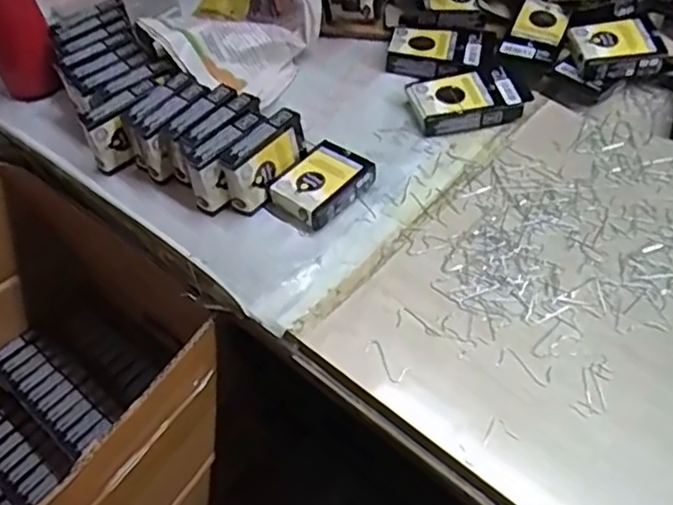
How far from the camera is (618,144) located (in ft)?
1.811

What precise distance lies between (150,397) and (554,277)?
302mm

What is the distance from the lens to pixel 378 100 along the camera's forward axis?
613mm

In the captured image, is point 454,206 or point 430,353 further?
point 454,206

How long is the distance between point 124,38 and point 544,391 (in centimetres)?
49.3

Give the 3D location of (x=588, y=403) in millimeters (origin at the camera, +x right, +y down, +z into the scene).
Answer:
(156, 94, 402)

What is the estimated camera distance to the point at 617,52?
0.570 meters

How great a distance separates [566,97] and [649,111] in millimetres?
73

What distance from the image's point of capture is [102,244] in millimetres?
705

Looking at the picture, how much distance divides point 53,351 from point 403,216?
479mm

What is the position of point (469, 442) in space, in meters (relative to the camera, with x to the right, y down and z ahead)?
(0.080, 0.114, 0.389)

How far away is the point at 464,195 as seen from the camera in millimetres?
528

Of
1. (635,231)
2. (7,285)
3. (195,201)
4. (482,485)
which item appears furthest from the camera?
(7,285)

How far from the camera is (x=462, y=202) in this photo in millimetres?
524

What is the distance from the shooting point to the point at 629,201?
1.660 feet

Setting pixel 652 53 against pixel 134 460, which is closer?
pixel 134 460

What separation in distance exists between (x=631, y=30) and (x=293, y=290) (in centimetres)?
38.9

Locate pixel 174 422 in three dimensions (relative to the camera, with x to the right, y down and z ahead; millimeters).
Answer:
(-123, 129, 493)

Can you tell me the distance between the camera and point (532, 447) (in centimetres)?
38.8

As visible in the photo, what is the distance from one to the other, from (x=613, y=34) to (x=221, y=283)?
1.363 feet

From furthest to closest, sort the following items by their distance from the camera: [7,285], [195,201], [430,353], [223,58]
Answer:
[7,285] → [223,58] → [195,201] → [430,353]

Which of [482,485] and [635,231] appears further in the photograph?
[635,231]

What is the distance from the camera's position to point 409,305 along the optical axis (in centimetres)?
46.1
